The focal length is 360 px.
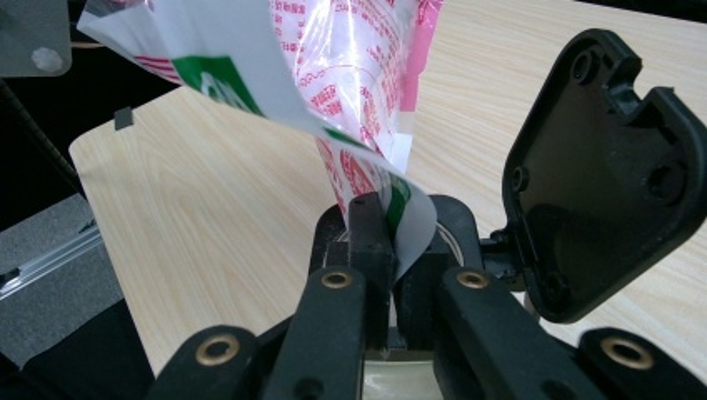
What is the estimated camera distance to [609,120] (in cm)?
9.7

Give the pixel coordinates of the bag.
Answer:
[367, 150]

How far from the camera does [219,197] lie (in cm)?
32.0

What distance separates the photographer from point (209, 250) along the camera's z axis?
0.28 m

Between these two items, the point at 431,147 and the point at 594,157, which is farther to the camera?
the point at 431,147

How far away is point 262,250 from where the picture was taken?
0.27m

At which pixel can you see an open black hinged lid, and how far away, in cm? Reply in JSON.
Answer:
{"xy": [602, 167], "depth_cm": 9.8}

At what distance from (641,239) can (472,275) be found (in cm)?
4.2

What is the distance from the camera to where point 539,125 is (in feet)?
0.45

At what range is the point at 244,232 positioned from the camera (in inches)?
11.36

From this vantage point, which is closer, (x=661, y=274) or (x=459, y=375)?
(x=459, y=375)

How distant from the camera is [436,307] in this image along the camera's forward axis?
0.08m

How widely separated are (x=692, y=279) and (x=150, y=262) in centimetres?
36.4

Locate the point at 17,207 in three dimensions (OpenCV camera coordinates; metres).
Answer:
(-1.140, 0.027, 1.223)

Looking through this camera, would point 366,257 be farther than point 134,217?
No

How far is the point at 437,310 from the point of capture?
0.08 meters

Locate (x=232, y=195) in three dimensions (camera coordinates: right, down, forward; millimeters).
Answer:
(-106, -3, 318)

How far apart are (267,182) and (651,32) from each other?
0.44 meters

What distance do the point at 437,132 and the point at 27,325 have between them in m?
1.25
